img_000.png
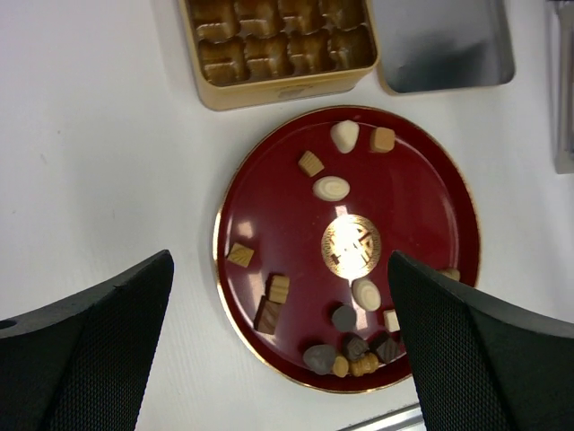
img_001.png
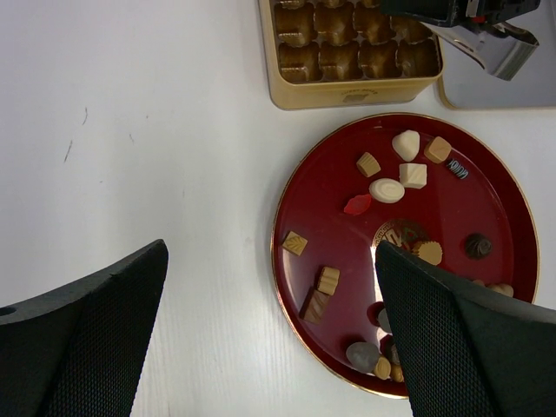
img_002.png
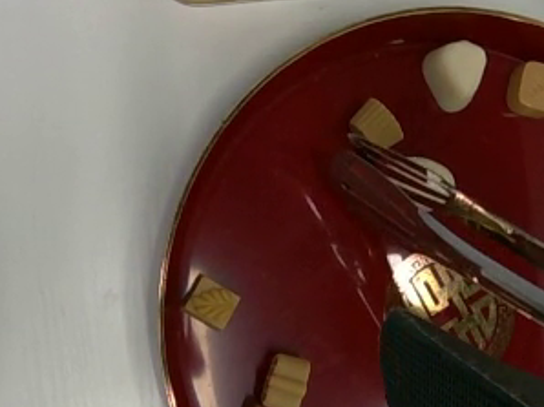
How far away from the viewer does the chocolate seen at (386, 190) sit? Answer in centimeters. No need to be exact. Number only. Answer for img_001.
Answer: 37
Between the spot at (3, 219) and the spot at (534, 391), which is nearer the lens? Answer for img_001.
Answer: spot at (534, 391)
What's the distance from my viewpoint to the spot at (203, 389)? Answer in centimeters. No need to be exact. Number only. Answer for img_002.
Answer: 34
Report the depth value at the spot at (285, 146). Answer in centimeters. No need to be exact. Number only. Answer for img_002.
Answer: 37
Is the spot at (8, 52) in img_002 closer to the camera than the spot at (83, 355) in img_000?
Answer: No
